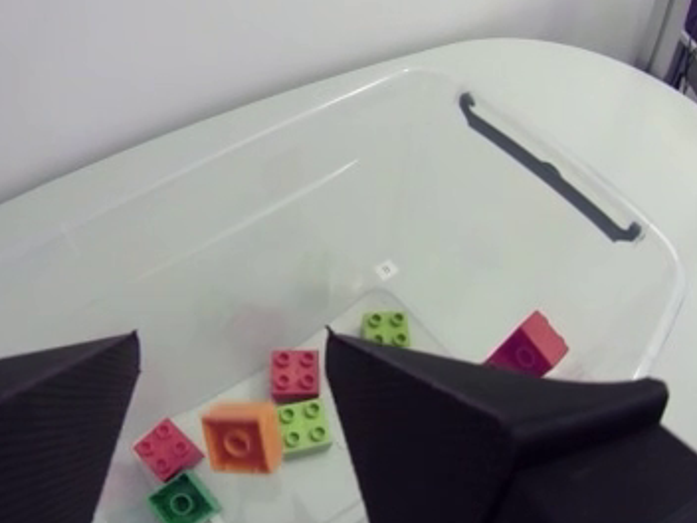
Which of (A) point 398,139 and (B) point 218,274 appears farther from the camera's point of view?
(A) point 398,139

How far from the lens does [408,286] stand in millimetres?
364

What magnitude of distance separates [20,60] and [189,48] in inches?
6.94

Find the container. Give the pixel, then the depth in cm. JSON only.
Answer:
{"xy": [547, 171], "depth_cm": 21.9}

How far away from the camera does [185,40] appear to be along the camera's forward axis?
39.8cm

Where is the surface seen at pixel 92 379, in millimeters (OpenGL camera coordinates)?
(-45, -22, -69)

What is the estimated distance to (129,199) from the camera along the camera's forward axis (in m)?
0.160

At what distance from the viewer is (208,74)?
44.7cm

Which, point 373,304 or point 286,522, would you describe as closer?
point 286,522

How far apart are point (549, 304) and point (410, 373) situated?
0.324 meters

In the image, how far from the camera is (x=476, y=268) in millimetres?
381

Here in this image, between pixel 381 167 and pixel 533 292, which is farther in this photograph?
pixel 533 292

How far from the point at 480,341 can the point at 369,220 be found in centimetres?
13.8

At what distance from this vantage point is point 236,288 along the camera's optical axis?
234 mm

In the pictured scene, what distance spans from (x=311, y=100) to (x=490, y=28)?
0.412m

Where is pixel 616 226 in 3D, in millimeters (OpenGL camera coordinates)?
(137, 14, -197)

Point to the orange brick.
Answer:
[240, 436]

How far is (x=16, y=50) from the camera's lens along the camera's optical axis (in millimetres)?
288

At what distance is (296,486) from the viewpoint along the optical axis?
0.264 m
